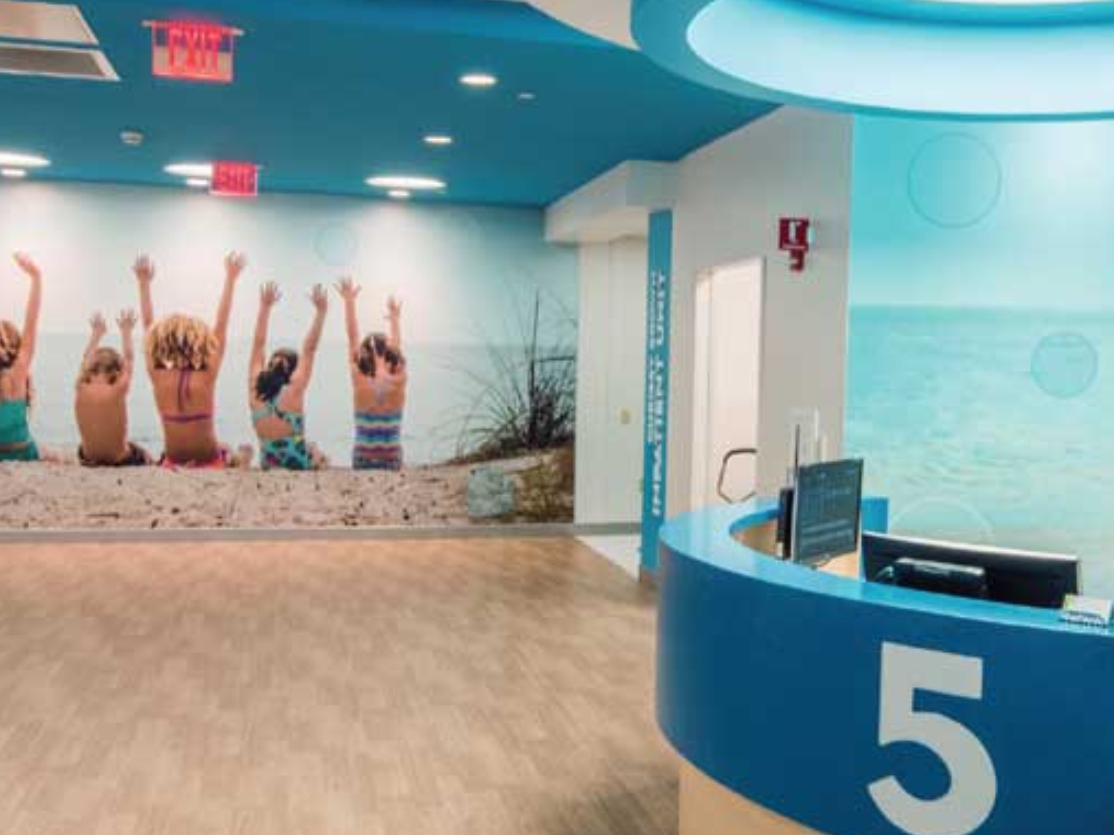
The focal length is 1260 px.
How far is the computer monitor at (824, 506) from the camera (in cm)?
417.2
